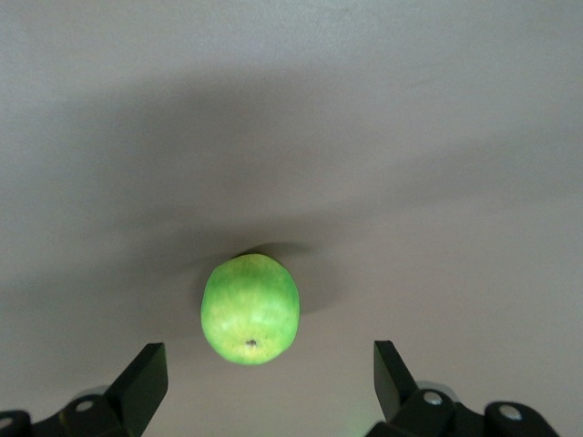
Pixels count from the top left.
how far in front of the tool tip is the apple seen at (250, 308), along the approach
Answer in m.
0.087
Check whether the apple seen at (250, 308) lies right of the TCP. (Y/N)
N
